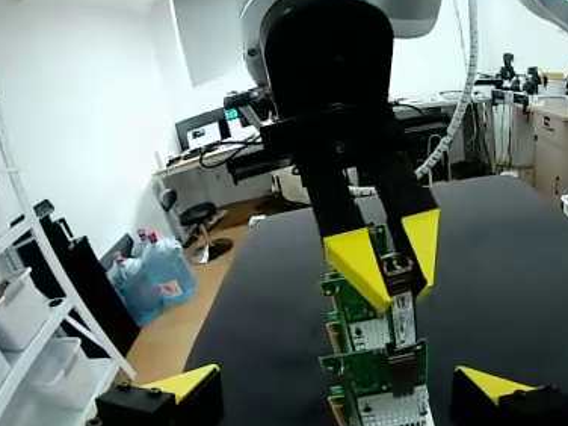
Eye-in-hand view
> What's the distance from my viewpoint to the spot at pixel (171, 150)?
Approximately 10.1 feet.
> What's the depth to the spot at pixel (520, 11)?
Approximately 6.4 feet.
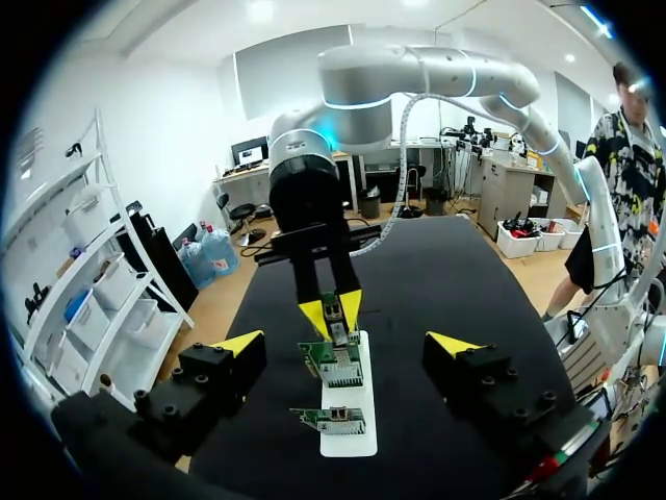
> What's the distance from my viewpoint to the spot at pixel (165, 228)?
Approximately 5.3 feet.
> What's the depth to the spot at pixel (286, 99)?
Approximately 7.6 feet.
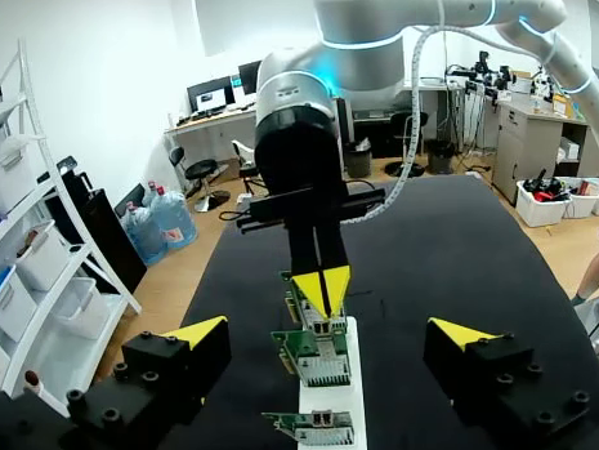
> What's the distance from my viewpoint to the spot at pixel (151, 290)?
Approximately 5.4 feet.
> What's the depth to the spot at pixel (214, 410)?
Approximately 1.0 feet.
